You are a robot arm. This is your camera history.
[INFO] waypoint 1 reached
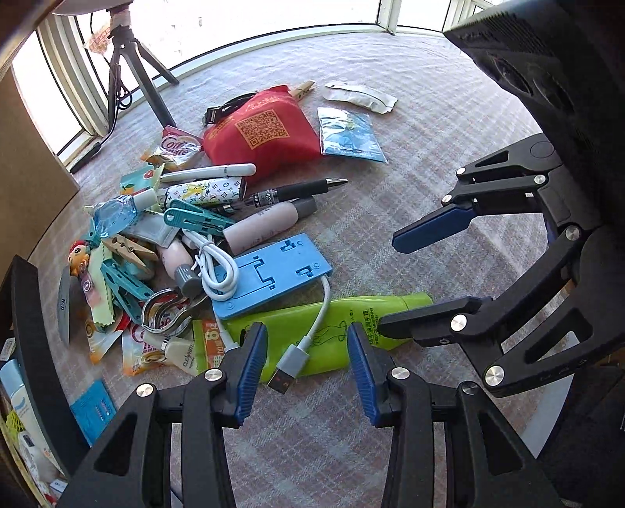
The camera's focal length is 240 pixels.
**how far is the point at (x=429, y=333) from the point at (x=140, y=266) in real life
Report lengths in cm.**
Going straight from the point at (x=140, y=266) to the point at (x=429, y=333) covers 17.5 cm.

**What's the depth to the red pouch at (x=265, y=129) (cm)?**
The distance from the camera to the red pouch at (x=265, y=129) comes out to 17.0 cm.

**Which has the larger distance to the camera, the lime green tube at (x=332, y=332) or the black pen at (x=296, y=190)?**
Depth comparison of the lime green tube at (x=332, y=332) and the black pen at (x=296, y=190): the farther is the black pen.

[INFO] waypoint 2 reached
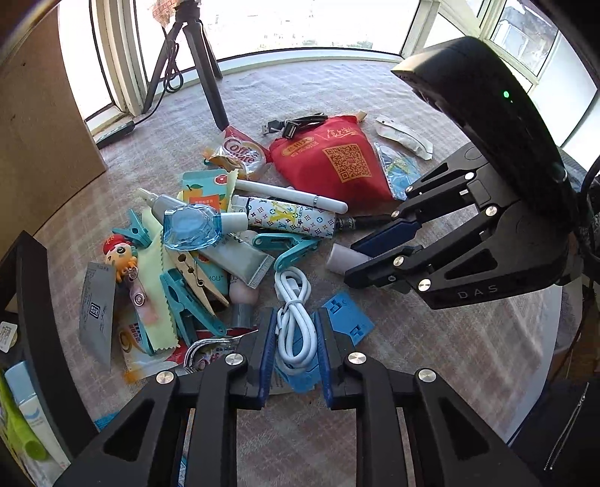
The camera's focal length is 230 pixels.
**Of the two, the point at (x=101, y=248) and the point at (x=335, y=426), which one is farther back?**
Out of the point at (x=101, y=248) and the point at (x=335, y=426), the one further from the camera is the point at (x=101, y=248).

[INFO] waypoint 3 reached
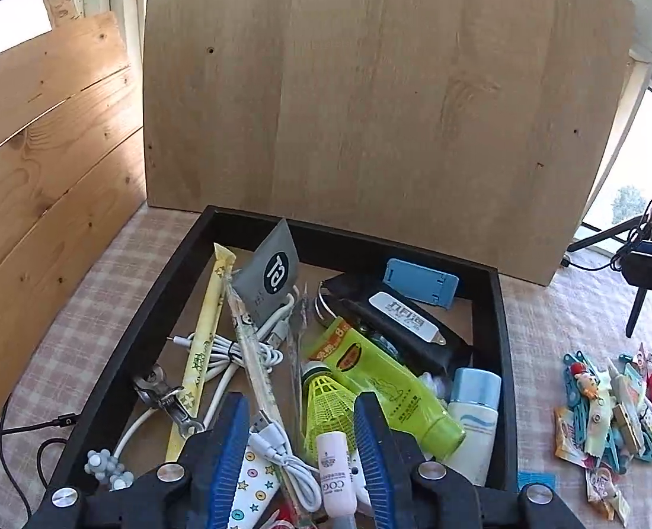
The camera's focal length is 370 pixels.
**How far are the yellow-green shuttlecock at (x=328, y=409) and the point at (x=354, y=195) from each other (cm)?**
In the real scene, the yellow-green shuttlecock at (x=328, y=409) and the point at (x=354, y=195) are separated by 25.1 cm, point to point.

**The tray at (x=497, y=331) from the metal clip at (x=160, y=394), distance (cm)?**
The metal clip at (x=160, y=394) lies at a distance from the tray at (x=497, y=331) of about 29.2 cm.

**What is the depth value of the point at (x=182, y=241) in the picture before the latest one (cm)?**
The distance from the camera to the point at (x=182, y=241) in the picture before the latest one is 12.8 cm.

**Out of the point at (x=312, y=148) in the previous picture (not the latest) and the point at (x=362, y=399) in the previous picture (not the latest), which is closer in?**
Of the point at (x=312, y=148) in the previous picture (not the latest) and the point at (x=362, y=399) in the previous picture (not the latest), nearest the camera position is the point at (x=362, y=399) in the previous picture (not the latest).

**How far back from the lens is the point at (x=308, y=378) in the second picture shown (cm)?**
The z-distance from the camera to the point at (x=308, y=378) in the second picture shown is 12.0 cm.

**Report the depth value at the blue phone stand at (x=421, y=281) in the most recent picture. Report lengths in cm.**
The range from the camera to the blue phone stand at (x=421, y=281) in the most recent picture is 37.4 cm.

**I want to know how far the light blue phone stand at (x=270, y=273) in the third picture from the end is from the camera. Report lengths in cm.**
The light blue phone stand at (x=270, y=273) in the third picture from the end is at a depth of 14.5 cm.

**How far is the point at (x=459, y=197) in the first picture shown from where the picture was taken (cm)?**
Along the camera's viewing axis, the point at (x=459, y=197) in the first picture shown is 11.5 cm out.

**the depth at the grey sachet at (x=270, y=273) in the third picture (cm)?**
The grey sachet at (x=270, y=273) in the third picture is at a depth of 30.4 cm.

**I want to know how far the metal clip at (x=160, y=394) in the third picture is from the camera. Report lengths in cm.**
Seen from the camera, the metal clip at (x=160, y=394) in the third picture lies at a depth of 23.5 cm.

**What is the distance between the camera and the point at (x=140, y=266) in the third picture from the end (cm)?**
The point at (x=140, y=266) in the third picture from the end sits 13.5 cm from the camera.

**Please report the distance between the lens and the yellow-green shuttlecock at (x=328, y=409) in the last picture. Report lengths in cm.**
The camera sees the yellow-green shuttlecock at (x=328, y=409) in the last picture at a depth of 23.8 cm.

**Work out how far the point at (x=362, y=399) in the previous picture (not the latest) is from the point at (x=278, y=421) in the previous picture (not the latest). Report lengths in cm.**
Going straight from the point at (x=362, y=399) in the previous picture (not the latest) to the point at (x=278, y=421) in the previous picture (not the latest) covers 10.4 cm.

